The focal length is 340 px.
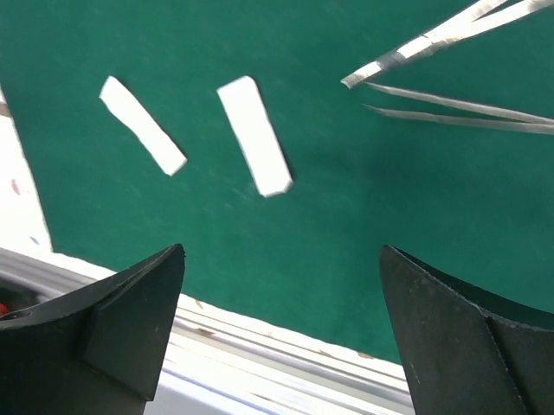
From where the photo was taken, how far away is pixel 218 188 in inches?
9.48

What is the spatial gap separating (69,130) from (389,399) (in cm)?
33.8

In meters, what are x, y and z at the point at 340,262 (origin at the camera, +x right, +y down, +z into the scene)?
(0.038, 0.033, 0.229)

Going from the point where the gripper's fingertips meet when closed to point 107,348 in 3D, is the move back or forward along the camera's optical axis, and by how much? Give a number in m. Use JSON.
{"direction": "back", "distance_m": 0.064}

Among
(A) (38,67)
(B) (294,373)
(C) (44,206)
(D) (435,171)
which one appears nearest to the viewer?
(D) (435,171)

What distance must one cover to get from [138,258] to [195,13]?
0.210m

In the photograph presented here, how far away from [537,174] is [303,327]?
185 millimetres

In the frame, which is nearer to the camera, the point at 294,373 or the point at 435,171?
the point at 435,171

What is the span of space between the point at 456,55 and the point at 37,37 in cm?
27.7

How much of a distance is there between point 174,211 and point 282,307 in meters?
0.113

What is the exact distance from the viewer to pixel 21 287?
42.1 cm

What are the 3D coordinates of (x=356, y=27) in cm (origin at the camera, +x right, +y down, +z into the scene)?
(3.6, -9.2, 16.7)

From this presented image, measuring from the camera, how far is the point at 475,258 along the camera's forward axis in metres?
0.194

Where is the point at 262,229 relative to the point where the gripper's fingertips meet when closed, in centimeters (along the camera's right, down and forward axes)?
(-1.4, -0.6, 9.2)

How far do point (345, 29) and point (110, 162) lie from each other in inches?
8.01

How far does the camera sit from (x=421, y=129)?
0.176m

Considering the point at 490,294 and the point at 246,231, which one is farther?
the point at 246,231

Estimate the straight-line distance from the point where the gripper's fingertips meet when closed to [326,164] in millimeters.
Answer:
77

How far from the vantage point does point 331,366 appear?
0.927ft

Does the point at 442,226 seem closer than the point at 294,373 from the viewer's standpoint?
Yes

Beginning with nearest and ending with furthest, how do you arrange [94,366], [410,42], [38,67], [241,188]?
[94,366], [410,42], [241,188], [38,67]

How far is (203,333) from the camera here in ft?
1.071

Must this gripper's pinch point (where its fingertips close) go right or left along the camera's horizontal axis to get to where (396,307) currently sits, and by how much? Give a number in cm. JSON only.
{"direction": "right", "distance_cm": 4.4}

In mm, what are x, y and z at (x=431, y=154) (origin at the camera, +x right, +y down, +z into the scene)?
(78, -31, 180)

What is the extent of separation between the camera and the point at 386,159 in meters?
0.189

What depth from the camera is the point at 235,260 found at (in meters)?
0.264

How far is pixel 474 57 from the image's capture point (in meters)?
0.155
